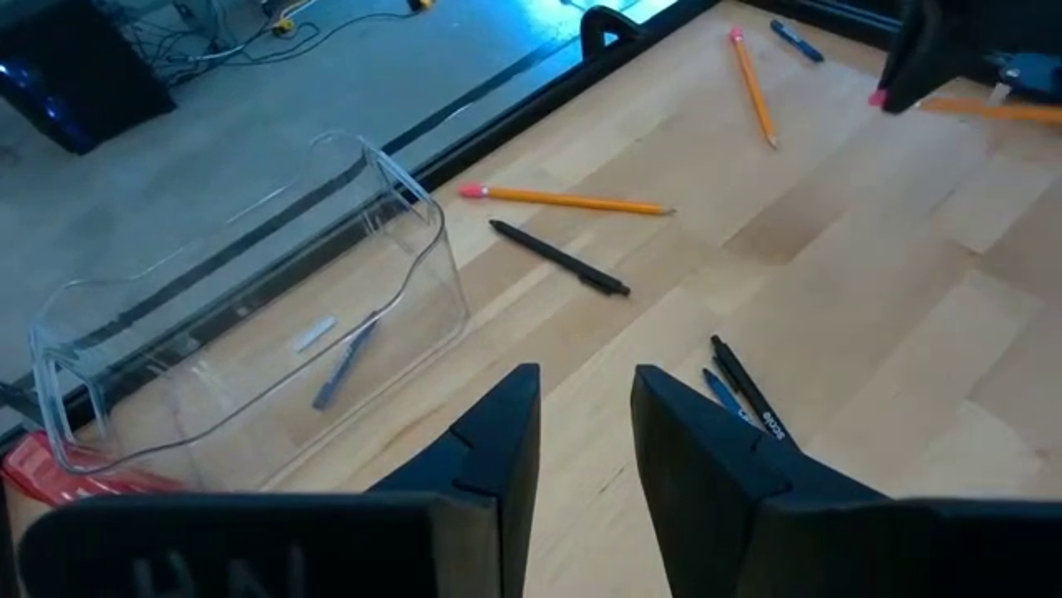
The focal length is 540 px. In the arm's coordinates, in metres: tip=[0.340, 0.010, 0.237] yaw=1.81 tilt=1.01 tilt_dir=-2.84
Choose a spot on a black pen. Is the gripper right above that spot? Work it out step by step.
Black pen: pixel (594, 279)
Going straight down, the gripper lands: below the picture
Offset right in the picture ~ 0.013 m
Offset up in the picture ~ 0.223 m
Picture right, in the arm's axes = (cos(yaw), sin(yaw)) = (cos(1.81), sin(1.81)) = (-0.237, 0.972)
Picture up, in the arm's axes = (-sin(yaw), cos(yaw)) = (-0.972, -0.237)
Move = offset right * picture right + offset up * picture up = 0.013 * (-0.237, 0.972) + 0.223 * (-0.972, -0.237) = (-0.220, -0.040) m
Goal = tip + move = (0.340, 0.010) + (-0.220, -0.040) = (0.120, -0.030) m
Distance to move = sqrt((-0.220)**2 + (-0.040)**2) = 0.224 m
Lined up (within 0.02 m)? 0.224 >= 0.02, so no
